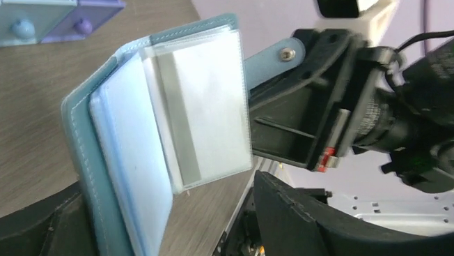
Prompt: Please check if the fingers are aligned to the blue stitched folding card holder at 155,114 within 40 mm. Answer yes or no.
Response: yes

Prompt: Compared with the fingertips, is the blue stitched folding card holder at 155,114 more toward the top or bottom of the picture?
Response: top

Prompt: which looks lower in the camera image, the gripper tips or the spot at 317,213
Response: the spot at 317,213

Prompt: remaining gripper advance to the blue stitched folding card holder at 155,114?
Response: 0.04 m

